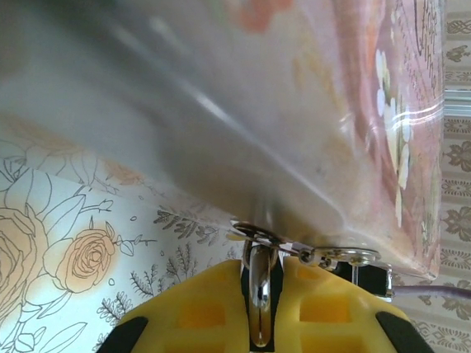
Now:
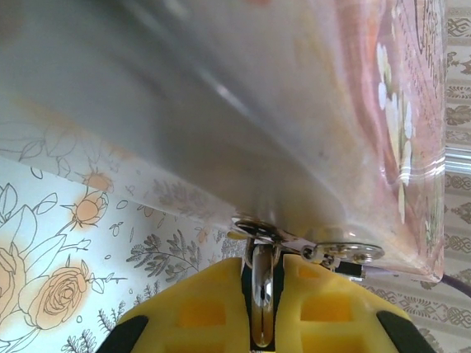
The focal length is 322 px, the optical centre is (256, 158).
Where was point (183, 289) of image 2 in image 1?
on the gripper
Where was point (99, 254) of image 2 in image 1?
[124, 215]
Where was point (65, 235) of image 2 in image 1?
[84, 195]
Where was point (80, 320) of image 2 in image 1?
[112, 283]
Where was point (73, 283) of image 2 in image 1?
[99, 245]
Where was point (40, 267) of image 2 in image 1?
[62, 229]
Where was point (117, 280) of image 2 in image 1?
[146, 242]
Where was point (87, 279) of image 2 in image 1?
[114, 241]
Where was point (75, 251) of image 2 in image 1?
[97, 212]
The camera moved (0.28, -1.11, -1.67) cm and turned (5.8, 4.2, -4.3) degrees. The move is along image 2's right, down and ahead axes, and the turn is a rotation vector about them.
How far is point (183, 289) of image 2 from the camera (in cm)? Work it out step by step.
In image 1: it moves with the camera, so can't triangulate
Estimated depth ≈ 7.5 cm
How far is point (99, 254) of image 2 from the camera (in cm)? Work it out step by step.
In image 1: (124, 215)
Lens distortion: small
Corrected for the turn = (124, 215) rotated by (-5.8, -4.2, 4.3) degrees = (87, 240)
Parallax in y = 240 - 254 = -14 px
Pixels from centre = 240 - 158 = 82 px
Depth = (focal length * move down - pixels from centre * move ahead) / parallax = (322 * (-1.11) - 82 * (-1.67)) / (-14) = (-357.42 - (-136.94)) / (-14) = -220.48 / (-14) = 15.7 cm
